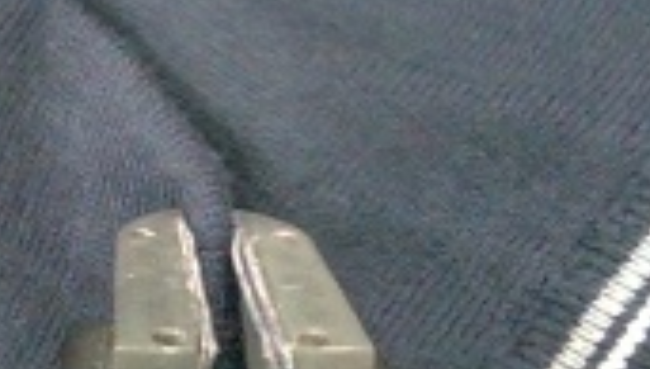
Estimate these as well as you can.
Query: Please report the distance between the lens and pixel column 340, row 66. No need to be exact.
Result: 142 millimeters
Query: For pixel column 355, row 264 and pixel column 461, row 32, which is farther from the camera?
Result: pixel column 461, row 32
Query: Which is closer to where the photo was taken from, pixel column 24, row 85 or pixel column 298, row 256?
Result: pixel column 298, row 256
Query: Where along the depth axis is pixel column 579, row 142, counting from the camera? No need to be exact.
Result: 141 millimeters
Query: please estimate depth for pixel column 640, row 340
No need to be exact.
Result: 133 millimeters
